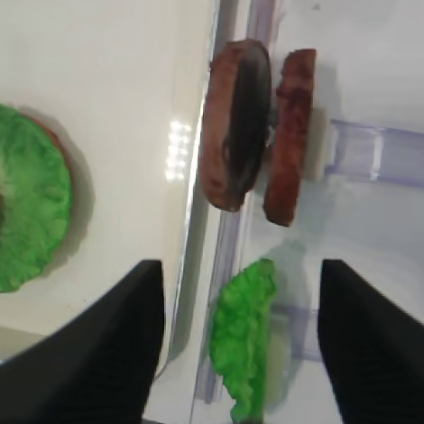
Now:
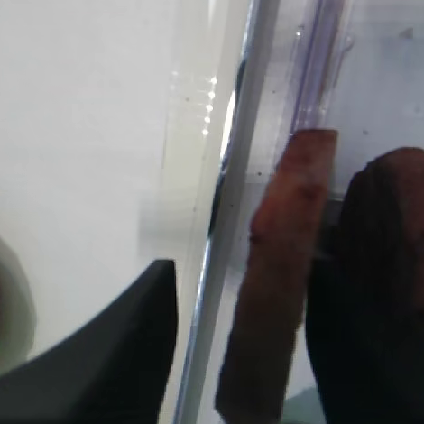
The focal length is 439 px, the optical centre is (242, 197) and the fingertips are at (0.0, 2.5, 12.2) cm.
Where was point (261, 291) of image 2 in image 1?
[213, 89]
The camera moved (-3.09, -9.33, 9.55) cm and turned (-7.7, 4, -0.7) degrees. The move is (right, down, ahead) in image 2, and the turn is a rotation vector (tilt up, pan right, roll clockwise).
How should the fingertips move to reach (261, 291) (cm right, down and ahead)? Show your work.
Same point in image 1: (213, 89)
Lens distortion: small
With the camera's turn undone = (213, 89) rotated by (7.7, -4, 0.7) degrees = (182, 22)
Shift in y = 22 - 291 = -269 px
Pixels from centre = 22 - 197 = -175 px
Depth = (focal length * move down - pixels from centre * move ahead) / shift = (439 * (-9.33) - (-175) * 9.55) / (-269) = (-4095.87 - (-1671.25)) / (-269) = -2424.62 / (-269) = 9.0 cm
Right of the camera = (x - centre x) * depth / focal length = (261 - 242) * 9.0 / 439 = 0.4 cm
Down from the camera = (y - centre y) * depth / focal length = (291 - 197) * 9.0 / 439 = 1.9 cm
From the fingertips = (right, down, depth) - fingertips = (0.4, 1.9, 9.0) - (0.0, 2.5, 12.2) = (0.4, -0.6, -3.2) cm
Is that point where the fingertips would close? maybe
